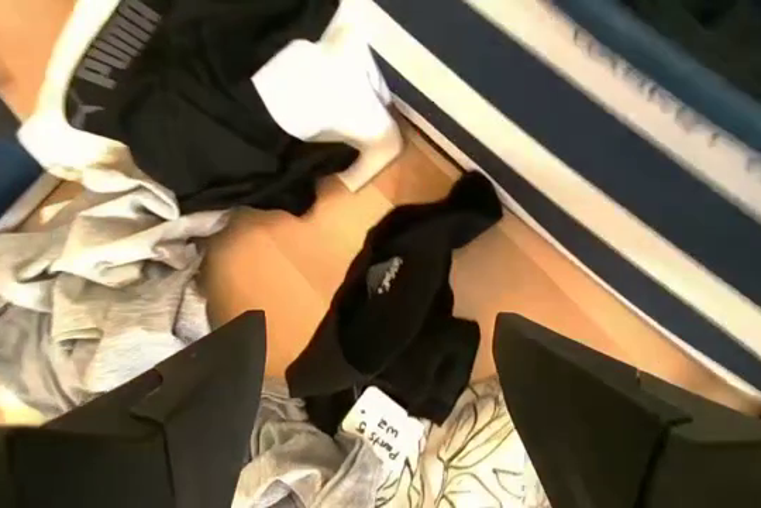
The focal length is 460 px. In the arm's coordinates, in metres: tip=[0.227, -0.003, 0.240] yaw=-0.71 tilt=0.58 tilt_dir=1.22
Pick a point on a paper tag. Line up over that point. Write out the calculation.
Paper tag: at (379, 422)
Going straight down, the gripper lands at: (427, 338)
Error right in the image ≈ -0.035 m
Error up in the image ≈ -0.056 m
Image right, in the arm's axes = (cos(yaw), sin(yaw)) = (cos(-0.71), sin(-0.71)) = (0.758, -0.652)
Image up, in the arm's axes = (-sin(yaw), cos(yaw)) = (0.652, 0.758)
Move = error right × image right + error up × image up = -0.035 × (0.758, -0.652) + (-0.056) × (0.652, 0.758) = (-0.063, -0.020) m
New position = tip + move = (0.227, -0.003) + (-0.063, -0.020) = (0.164, -0.023) m
Distance to move = √((-0.063)² + (-0.020)²) = 0.066 m
Lined up before the move (within 0.02 m)? 0.066 ≥ 0.02, so no
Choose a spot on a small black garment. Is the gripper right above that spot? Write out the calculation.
Small black garment: at (392, 343)
Going straight down, the gripper lands at: (427, 338)
Error right in the image ≈ -0.020 m
Error up in the image ≈ -0.003 m
Image right, in the arm's axes = (cos(yaw), sin(yaw)) = (cos(-0.71), sin(-0.71)) = (0.758, -0.652)
Image up, in the arm's axes = (-sin(yaw), cos(yaw)) = (0.652, 0.758)
Move = error right × image right + error up × image up = -0.020 × (0.758, -0.652) + (-0.003) × (0.652, 0.758) = (-0.017, 0.011) m
New position = tip + move = (0.227, -0.003) + (-0.017, 0.011) = (0.210, 0.008) m
Distance to move = √((-0.017)² + 0.011²) = 0.02025 m
Lined up (within 0.02 m)? 0.02025 ≥ 0.02, so no
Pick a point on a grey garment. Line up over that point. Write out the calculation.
Grey garment: at (313, 484)
Going straight down, the gripper lands at: (427, 338)
Error right in the image ≈ -0.075 m
Error up in the image ≈ -0.094 m
Image right, in the arm's axes = (cos(yaw), sin(yaw)) = (cos(-0.71), sin(-0.71)) = (0.758, -0.652)
Image up, in the arm's axes = (-sin(yaw), cos(yaw)) = (0.652, 0.758)
Move = error right × image right + error up × image up = -0.075 × (0.758, -0.652) + (-0.094) × (0.652, 0.758) = (-0.118, -0.022) m
New position = tip + move = (0.227, -0.003) + (-0.118, -0.022) = (0.109, -0.025) m
Distance to move = √((-0.118)² + (-0.022)²) = 0.120 m
Lined up before the move (within 0.02 m)? 0.120 ≥ 0.02, so no
